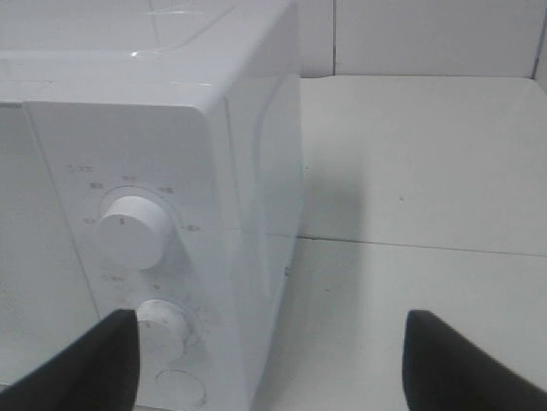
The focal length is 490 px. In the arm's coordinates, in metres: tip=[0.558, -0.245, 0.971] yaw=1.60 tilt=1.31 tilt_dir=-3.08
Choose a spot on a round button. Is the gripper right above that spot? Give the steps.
Round button: pixel (182, 388)
Going straight down, the gripper lands: below the picture
Offset right in the picture: about -0.078 m
Offset up in the picture: about 0.127 m
Picture right, in the arm's axes = (cos(yaw), sin(yaw)) = (cos(1.60), sin(1.60)) = (-0.029, 1.000)
Picture up, in the arm's axes = (-sin(yaw), cos(yaw)) = (-1.000, -0.029)
Move = offset right * picture right + offset up * picture up = -0.078 * (-0.029, 1.000) + 0.127 * (-1.000, -0.029) = (-0.125, -0.082) m
Target = tip + move = (0.558, -0.245) + (-0.125, -0.082) = (0.433, -0.327) m
Distance to move = sqrt((-0.125)^2 + (-0.082)^2) = 0.149 m
Lined up (within 0.02 m)? 0.149 >= 0.02, so no
